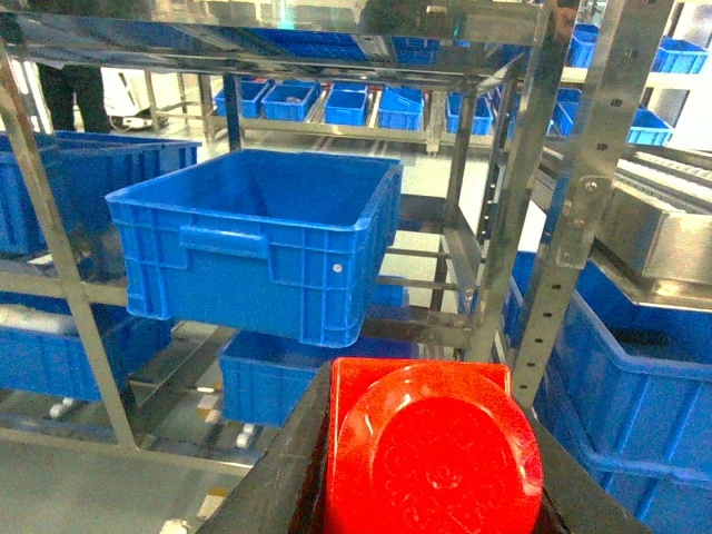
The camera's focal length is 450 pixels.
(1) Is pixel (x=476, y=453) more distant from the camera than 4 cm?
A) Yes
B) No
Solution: A
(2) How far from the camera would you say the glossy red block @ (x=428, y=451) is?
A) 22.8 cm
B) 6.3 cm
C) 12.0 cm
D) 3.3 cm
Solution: B
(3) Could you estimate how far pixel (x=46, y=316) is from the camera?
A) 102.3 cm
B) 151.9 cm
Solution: A
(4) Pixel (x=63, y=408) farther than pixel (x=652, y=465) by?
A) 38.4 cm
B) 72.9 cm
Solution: A
